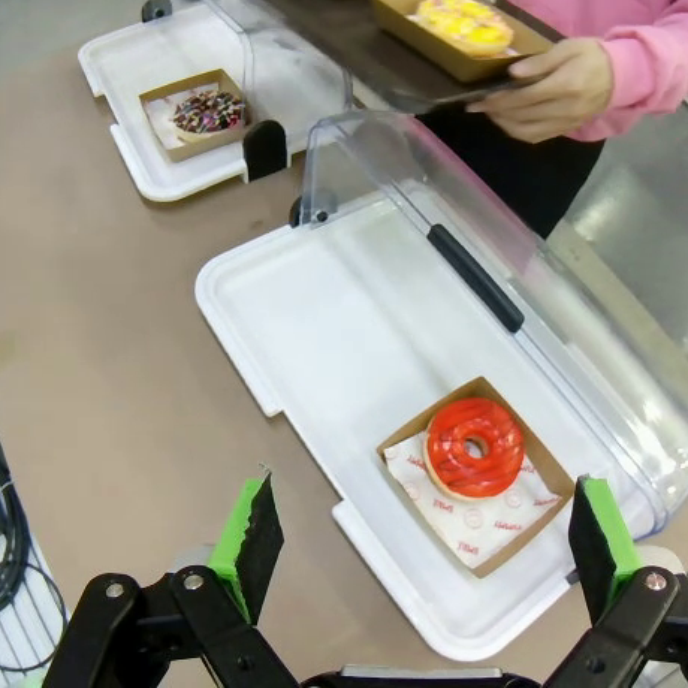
**Estimate the red glazed donut located at [480, 422]'s real width, not how big it looks in the image.**
8.9 centimetres

**i need the depth for the red glazed donut located at [480, 422]**
47.9 centimetres

**Estimate depth: the brown box located at [554, 477].**
48.4 centimetres

